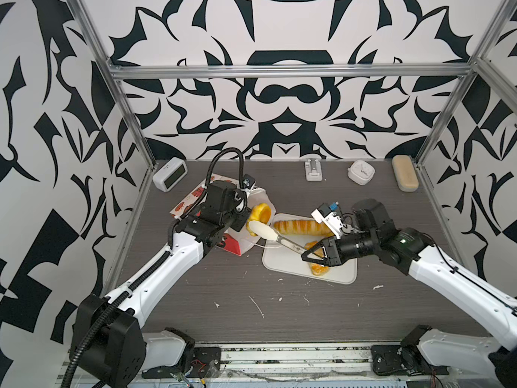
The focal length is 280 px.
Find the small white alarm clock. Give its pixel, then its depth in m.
(360, 172), 1.150 m
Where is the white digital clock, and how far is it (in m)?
(168, 177), 1.087 m
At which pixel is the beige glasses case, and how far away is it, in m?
(406, 178), 1.125 m
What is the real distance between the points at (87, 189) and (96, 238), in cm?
16.0
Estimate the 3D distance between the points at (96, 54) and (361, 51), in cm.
83.8
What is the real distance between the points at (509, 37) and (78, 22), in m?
1.240
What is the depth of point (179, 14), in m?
0.828
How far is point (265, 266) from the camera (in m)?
0.918
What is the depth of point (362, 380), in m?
0.725
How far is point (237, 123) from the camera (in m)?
1.143
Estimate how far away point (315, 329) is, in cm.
80.9
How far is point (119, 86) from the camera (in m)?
0.986
